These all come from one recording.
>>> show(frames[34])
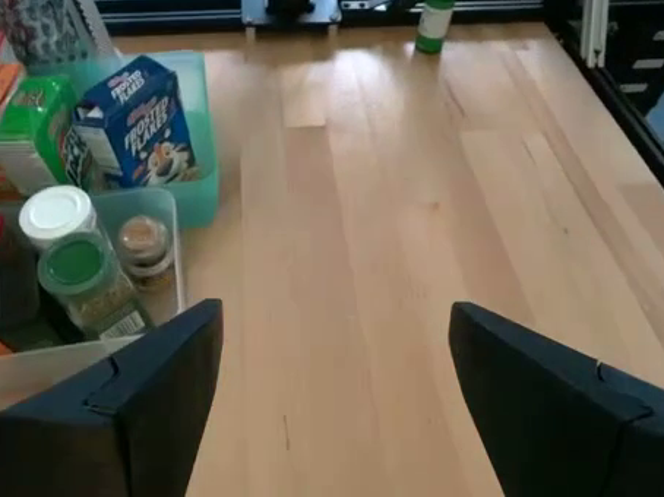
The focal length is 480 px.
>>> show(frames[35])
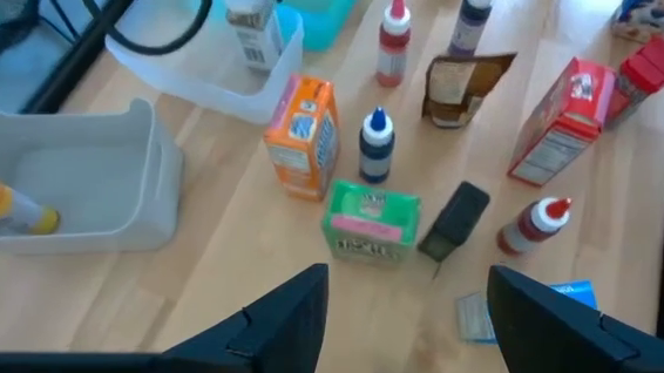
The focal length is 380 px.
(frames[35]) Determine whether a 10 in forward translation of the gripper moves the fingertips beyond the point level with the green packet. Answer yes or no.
yes

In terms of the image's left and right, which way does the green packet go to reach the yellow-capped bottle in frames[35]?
left

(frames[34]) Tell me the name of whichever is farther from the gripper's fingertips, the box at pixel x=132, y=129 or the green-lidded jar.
the box

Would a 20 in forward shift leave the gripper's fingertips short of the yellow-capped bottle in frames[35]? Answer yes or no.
no

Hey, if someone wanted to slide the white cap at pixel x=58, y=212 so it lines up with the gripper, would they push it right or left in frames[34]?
right

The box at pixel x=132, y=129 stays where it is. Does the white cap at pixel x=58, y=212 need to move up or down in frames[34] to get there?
up

